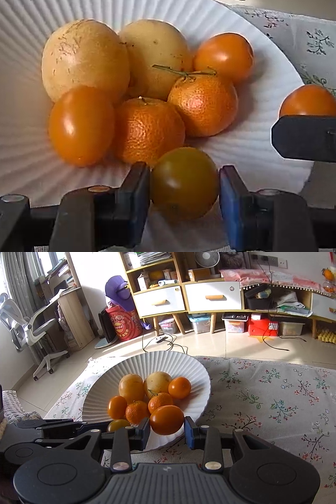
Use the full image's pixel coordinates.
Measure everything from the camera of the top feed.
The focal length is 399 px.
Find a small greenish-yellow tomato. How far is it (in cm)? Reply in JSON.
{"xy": [184, 184], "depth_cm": 13.8}
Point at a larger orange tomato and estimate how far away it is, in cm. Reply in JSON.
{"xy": [308, 102], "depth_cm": 16.9}
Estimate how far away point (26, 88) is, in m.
0.20
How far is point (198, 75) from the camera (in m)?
0.21
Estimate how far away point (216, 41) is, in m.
0.23
